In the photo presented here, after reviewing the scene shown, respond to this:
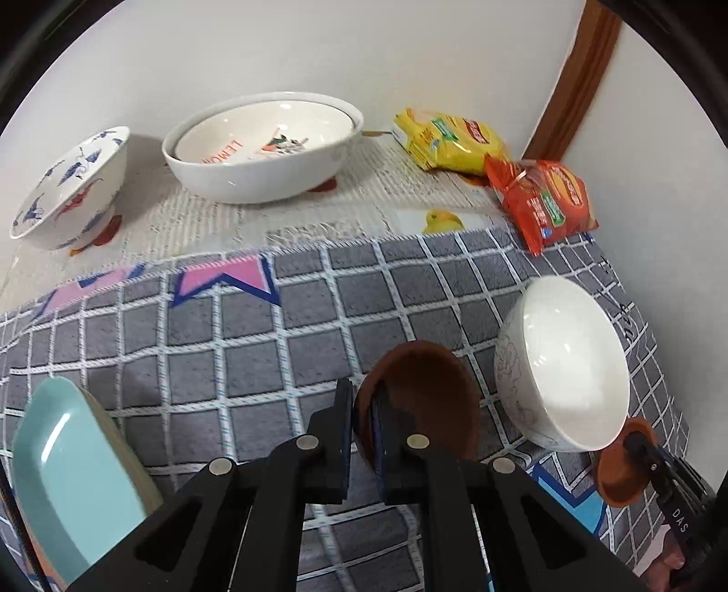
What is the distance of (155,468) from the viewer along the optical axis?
0.384 feet

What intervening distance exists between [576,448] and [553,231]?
224 millimetres

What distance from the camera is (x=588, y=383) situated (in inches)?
6.20

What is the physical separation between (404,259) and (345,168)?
146 millimetres

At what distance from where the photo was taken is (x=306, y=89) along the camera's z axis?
0.268 meters

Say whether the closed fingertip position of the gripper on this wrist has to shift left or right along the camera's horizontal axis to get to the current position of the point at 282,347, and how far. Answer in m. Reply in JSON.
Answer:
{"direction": "left", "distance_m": 0.048}

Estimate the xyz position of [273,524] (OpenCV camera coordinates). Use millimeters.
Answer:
(-19, 45, 46)

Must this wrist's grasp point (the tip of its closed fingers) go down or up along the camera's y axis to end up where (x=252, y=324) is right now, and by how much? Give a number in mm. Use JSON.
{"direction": "up", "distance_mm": 30}

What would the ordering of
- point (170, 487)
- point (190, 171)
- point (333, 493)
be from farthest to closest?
point (190, 171) → point (170, 487) → point (333, 493)

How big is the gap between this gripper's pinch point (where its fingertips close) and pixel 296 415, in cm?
4.8

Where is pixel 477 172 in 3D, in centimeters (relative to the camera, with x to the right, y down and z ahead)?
(15.4, -18.9, 30.7)

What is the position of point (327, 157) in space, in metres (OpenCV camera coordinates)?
(-0.024, -0.123, 0.191)

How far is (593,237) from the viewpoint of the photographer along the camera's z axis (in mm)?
306

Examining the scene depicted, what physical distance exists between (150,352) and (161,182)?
0.228 m

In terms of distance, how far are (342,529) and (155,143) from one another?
1.456ft

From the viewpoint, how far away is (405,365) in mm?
129

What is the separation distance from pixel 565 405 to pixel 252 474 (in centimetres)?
21.2

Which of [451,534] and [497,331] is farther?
[497,331]

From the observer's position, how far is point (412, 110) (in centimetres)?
29.0

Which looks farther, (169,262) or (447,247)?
(447,247)

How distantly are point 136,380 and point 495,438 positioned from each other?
9.58 inches

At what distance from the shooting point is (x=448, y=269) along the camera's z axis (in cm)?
21.9

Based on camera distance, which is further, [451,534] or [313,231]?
[313,231]

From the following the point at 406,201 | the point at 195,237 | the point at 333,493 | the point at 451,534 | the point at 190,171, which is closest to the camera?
the point at 451,534

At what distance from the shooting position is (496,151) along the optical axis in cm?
30.0

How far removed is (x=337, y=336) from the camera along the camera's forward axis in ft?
0.591

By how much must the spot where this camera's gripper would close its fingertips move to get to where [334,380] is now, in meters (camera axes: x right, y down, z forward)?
(-0.015, 0.003, 0.036)
